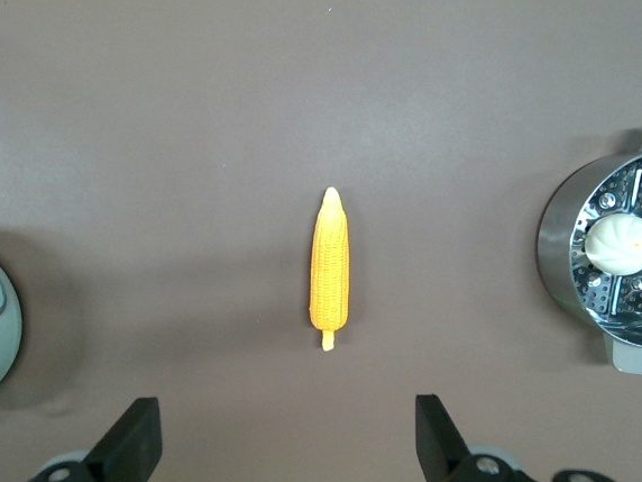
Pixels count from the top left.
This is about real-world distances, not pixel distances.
Judging from the image, how far is point (212, 347) from point (303, 39)? Say it as you would aloud.
forty-two centimetres
Point (291, 425) and point (296, 393): distance? Say it as you would aloud.
five centimetres
Tell me the distance from the camera to point (296, 393). Say it as you would aloud.
sixty-one centimetres
Tell me how far into the scene point (291, 425) sits, measured from the camera. Say it as you would aloud.
sixty-one centimetres
Please tell me the depth of point (174, 275) as seen from the camera. Say it as you would aloud.
fifty-eight centimetres
How far into the scene is point (345, 3), counting from the camera? Say it as you would aloud.
fifty-four centimetres
I need to know: is point (556, 297) over 100 centimetres from the camera? Answer yes or no.
no
